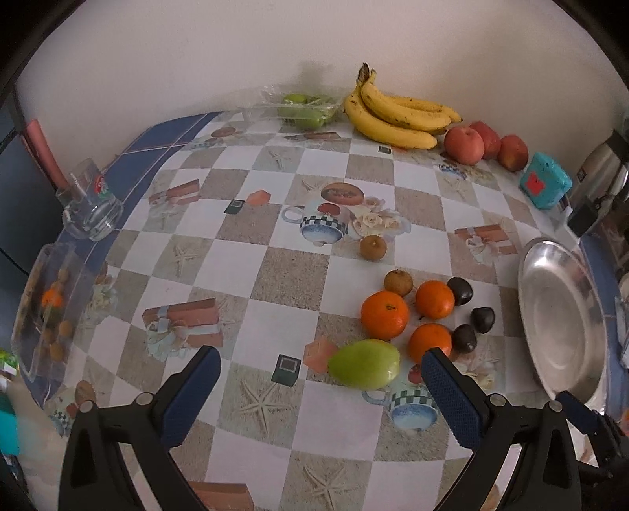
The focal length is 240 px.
**depth from camera for the point at [224, 347]
(in inches)**
7.8 inches.

**Length of the straight line joining the point at [418, 311] and the point at [418, 234]? (in inches)**
3.7 inches.

**which one is more distant the point at [118, 202] or the point at [315, 395]**
The point at [118, 202].

